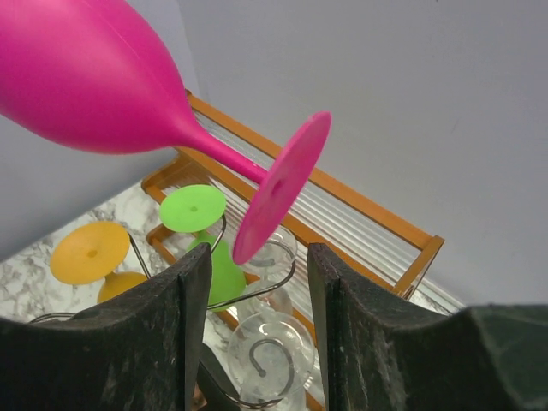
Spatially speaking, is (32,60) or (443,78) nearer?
(32,60)

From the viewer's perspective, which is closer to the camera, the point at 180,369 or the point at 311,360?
the point at 180,369

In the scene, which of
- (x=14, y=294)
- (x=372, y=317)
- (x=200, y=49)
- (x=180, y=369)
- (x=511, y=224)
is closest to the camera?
(x=372, y=317)

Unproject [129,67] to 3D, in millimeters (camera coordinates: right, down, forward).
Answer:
(-61, -58, 139)

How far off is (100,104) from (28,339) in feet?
0.40

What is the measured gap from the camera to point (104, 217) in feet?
2.65

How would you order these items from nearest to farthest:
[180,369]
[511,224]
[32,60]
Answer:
[180,369], [32,60], [511,224]

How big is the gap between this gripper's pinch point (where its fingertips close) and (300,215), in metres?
0.30

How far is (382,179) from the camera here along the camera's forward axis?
0.62m

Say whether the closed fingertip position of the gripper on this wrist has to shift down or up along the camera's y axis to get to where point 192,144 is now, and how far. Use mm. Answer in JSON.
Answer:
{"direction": "up", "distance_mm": 47}

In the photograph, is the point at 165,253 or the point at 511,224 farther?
the point at 165,253

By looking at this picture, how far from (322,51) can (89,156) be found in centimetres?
58.8

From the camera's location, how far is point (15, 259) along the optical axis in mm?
741

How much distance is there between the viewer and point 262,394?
25.1 centimetres

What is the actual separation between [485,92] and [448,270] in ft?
1.12

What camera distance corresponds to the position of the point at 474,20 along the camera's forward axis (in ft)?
1.24

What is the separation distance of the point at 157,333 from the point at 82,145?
11.2 cm

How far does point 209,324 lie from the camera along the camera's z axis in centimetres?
62.5

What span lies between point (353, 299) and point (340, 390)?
0.02 m

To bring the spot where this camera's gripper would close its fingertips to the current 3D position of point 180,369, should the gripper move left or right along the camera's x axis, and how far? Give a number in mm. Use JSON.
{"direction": "left", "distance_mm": 20}

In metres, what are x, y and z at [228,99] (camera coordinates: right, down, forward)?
(-0.121, -0.274, 0.860)

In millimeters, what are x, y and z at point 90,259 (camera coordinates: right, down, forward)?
(-180, 51, 325)

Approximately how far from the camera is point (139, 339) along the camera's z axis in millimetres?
65

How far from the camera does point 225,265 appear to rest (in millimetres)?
446

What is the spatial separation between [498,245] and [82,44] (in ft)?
1.92

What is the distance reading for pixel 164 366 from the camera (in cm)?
8.1

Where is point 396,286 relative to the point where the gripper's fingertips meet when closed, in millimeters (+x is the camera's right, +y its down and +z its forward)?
(126, 60, 182)
